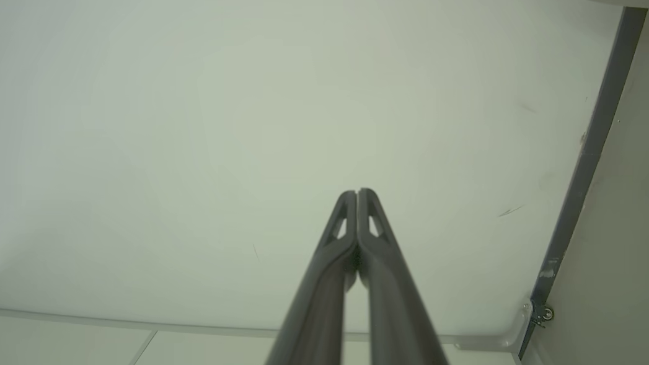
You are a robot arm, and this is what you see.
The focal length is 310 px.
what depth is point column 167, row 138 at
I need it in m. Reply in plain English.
The estimated depth of point column 167, row 138 from the camera is 0.77 m.
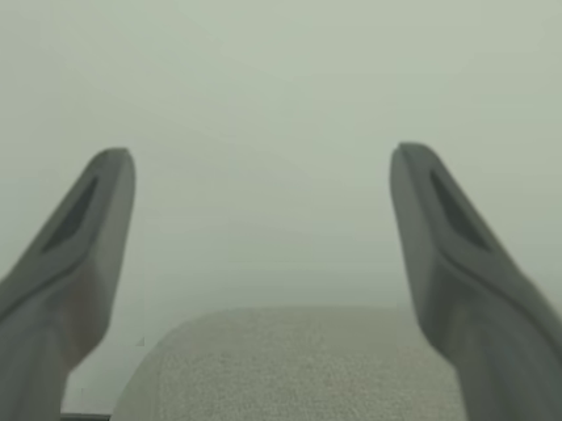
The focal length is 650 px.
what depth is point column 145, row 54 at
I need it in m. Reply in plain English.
The estimated depth of point column 145, row 54 from the camera is 0.62 m.
